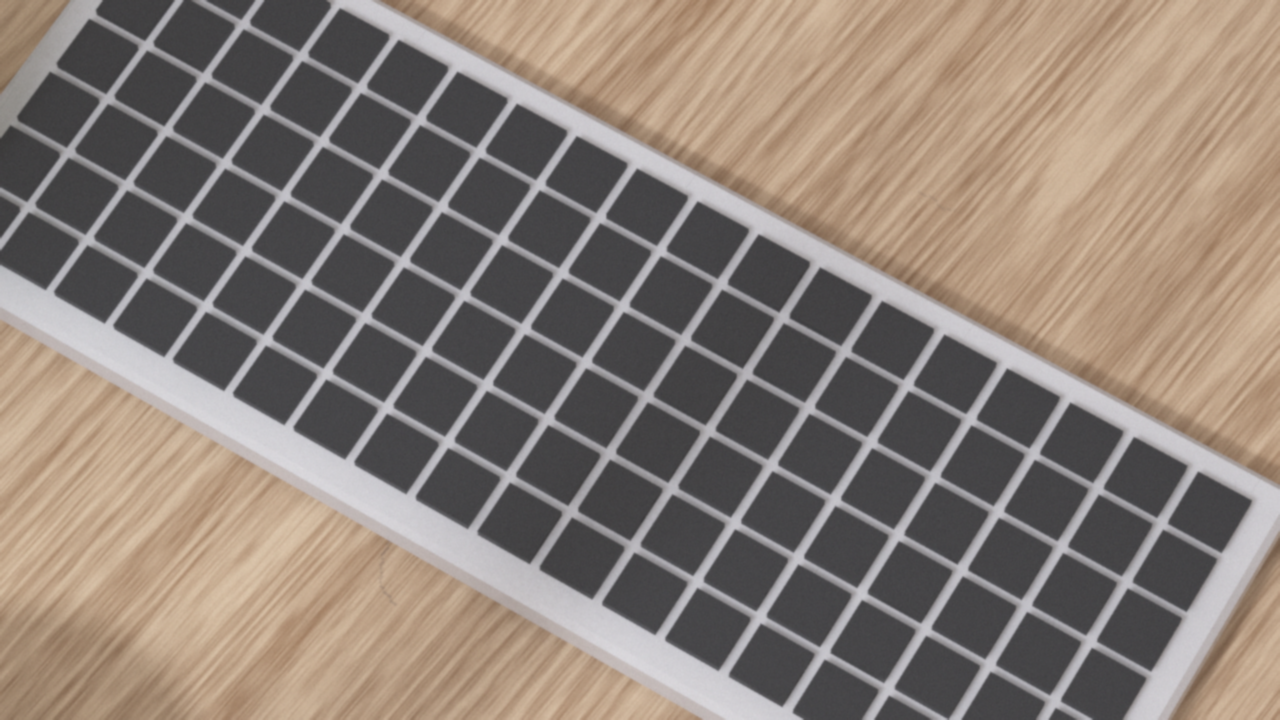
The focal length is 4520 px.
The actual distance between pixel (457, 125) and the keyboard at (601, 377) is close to 8.4 cm.
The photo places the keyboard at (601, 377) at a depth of 119.1 cm.
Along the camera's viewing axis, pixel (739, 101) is 124.2 cm out.
